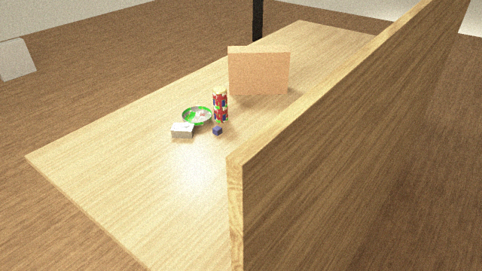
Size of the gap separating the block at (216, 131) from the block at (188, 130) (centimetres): 7
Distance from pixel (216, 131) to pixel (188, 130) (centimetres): 10
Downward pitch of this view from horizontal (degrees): 37
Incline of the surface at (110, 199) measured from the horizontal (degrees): 0
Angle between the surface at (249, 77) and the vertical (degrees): 0
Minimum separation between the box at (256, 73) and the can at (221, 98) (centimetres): 17
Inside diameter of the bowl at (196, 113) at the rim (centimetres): 11
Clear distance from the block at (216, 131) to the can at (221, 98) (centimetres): 5
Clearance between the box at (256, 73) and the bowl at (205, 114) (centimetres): 17
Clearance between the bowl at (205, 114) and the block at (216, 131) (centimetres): 4
